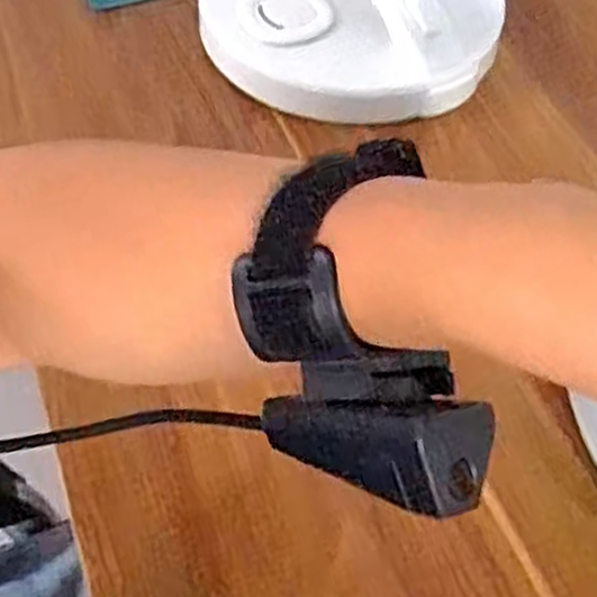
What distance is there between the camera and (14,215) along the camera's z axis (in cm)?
28.8

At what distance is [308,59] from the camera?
518 mm

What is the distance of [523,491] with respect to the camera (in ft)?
1.233

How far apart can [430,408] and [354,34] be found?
1.112 feet

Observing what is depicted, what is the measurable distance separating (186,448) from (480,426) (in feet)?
0.592

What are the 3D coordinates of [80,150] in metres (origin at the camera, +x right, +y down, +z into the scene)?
(-0.073, -0.050, 0.288)

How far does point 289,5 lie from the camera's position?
0.530 metres

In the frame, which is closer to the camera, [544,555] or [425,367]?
[425,367]

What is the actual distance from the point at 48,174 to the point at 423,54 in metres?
0.291

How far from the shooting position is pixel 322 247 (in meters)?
0.222

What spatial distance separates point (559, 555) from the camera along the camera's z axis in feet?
1.220

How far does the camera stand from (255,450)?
1.283 feet

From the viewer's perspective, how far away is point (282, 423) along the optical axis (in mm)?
276

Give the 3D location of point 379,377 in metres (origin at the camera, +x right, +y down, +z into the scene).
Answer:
(0.023, 0.022, 0.242)

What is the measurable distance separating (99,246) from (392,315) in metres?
0.112

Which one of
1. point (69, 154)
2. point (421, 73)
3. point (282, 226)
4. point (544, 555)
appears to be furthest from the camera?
point (421, 73)

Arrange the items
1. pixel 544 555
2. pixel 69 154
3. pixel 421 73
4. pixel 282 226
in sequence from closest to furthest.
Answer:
pixel 282 226 < pixel 69 154 < pixel 544 555 < pixel 421 73

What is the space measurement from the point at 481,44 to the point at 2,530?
0.426 m

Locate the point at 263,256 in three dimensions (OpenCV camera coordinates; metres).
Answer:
(-0.009, -0.011, 0.233)

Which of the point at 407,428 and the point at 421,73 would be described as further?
the point at 421,73

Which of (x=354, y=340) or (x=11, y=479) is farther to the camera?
(x=11, y=479)

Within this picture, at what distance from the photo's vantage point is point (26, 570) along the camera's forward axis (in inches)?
20.12
